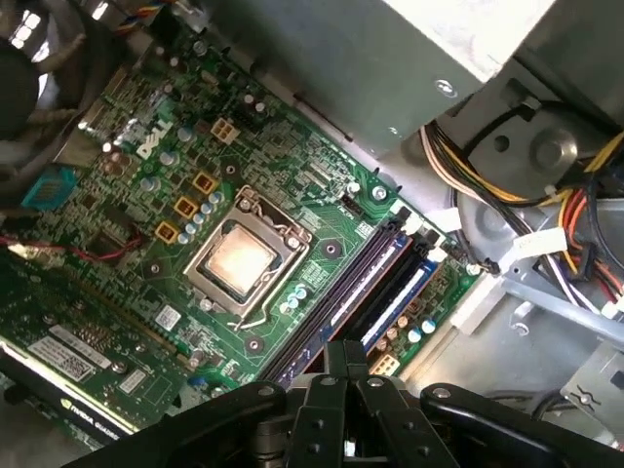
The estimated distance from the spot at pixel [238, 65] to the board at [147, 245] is 11.8cm.
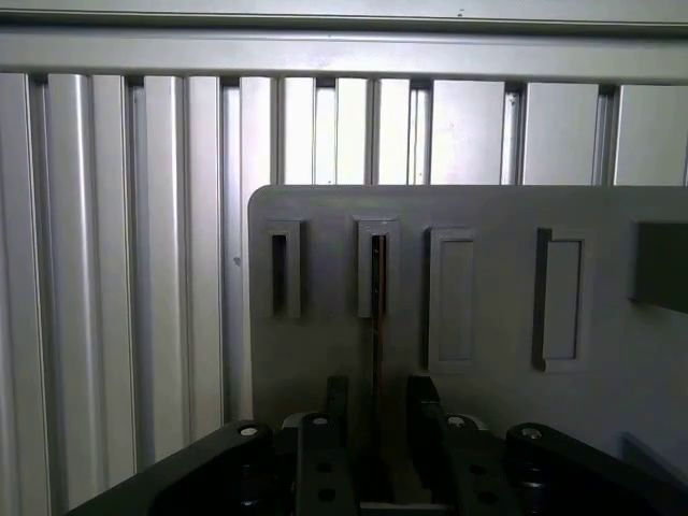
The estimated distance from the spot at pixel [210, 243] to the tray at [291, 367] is 6.3cm.
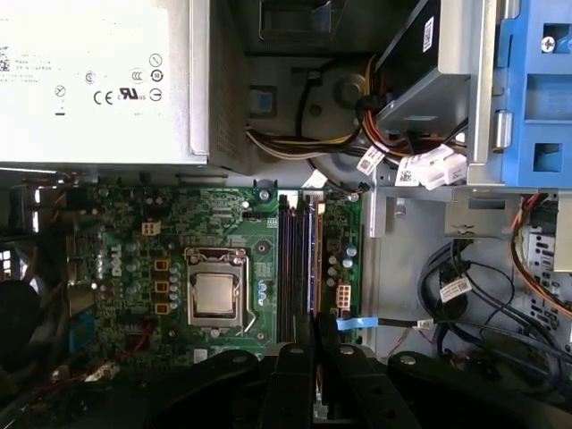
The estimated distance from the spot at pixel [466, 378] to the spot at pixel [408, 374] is 1.5cm.
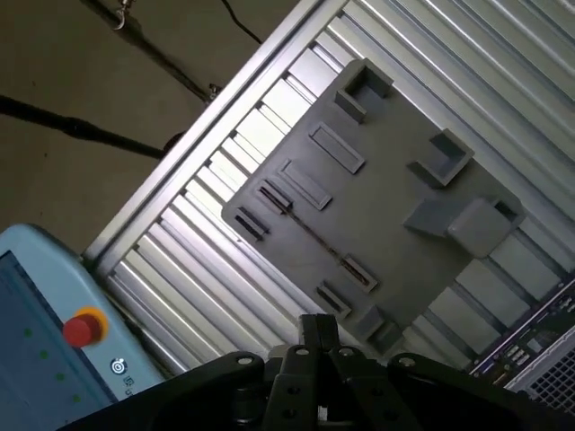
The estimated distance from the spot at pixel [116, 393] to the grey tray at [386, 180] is 33.9cm.
